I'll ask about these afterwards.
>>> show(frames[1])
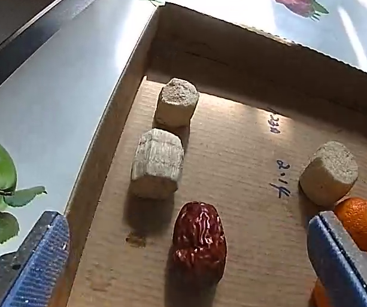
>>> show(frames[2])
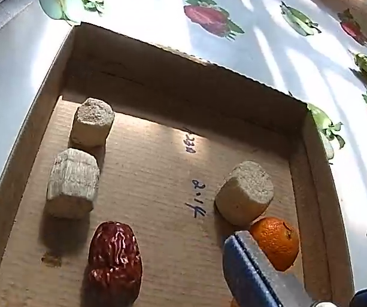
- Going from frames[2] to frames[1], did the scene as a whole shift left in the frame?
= no
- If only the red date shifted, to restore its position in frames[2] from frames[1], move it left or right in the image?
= left
